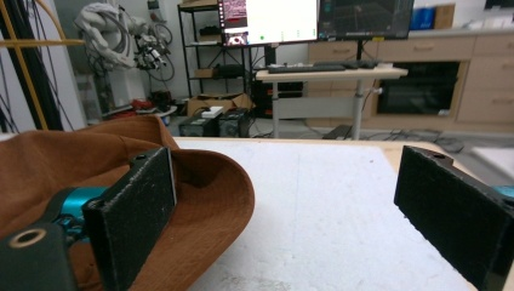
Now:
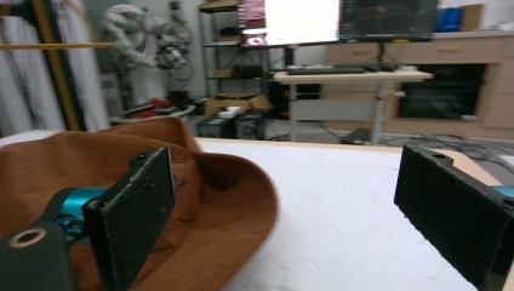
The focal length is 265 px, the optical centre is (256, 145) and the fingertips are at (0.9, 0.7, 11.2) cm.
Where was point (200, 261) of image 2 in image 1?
[175, 256]
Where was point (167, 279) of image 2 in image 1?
[143, 276]
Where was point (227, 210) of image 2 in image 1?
[205, 206]
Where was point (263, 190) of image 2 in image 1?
[241, 185]
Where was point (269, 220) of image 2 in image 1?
[246, 213]
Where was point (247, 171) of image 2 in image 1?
[225, 167]
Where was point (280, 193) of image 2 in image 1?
[258, 187]
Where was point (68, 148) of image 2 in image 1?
[32, 147]
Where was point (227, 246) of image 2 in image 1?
[201, 240]
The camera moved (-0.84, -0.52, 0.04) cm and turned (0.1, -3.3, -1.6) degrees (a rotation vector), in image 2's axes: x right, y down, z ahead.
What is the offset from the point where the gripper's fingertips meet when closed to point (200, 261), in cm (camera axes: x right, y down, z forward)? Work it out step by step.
Same point in image 1: (175, 256)
Lens distortion: small
Without the rotation = (175, 256) rotated by (-0.1, 3.3, 1.6) degrees = (188, 253)
Disparity in x = 188 - 200 = -12 px
Pixels from centre = 188 - 256 = -68 px
Depth = (focal length * move right - pixels from centre * move ahead) / disparity = (265 * (-0.84) - (-68) * 0.04) / (-12) = (-222.6 - (-2.72)) / (-12) = -219.88 / (-12) = 18.3 cm
Right of the camera = (x - centre x) * depth / focal length = (200 - 256) * 18.3 / 265 = -3.9 cm
Down from the camera = (y - centre y) * depth / focal length = (261 - 145) * 18.3 / 265 = 8.0 cm
Offset = (right, down, depth) - fingertips = (-3.9, 8.0, 18.3) - (0.9, 0.7, 11.2) = (-4.8, 7.3, 7.1) cm
Between the fingers? no
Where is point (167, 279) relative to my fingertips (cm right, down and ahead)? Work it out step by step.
Same point in image 1: (143, 276)
Lens distortion: small, but the shift is too small to rely on once the turn is undone
Depth ~ 18.1 cm
Right of the camera = (x - centre x) * depth / focal length = (167 - 256) * 18.1 / 265 = -6.1 cm
Down from the camera = (y - centre y) * depth / focal length = (279 - 145) * 18.1 / 265 = 9.2 cm
Offset = (right, down, depth) - fingertips = (-6.1, 9.2, 18.1) - (0.9, 0.7, 11.2) = (-7.0, 8.5, 6.9) cm
Between the fingers? no
